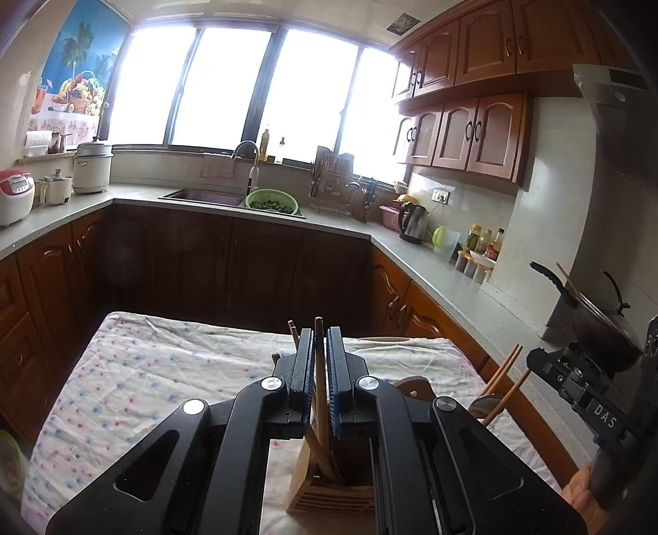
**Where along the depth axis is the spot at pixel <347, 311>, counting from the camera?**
~4.8 ft

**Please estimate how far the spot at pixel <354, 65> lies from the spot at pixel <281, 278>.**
~5.8 ft

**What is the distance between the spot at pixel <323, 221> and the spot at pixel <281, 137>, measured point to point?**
~2.5 ft

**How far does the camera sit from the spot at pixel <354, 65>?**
~5.1 ft

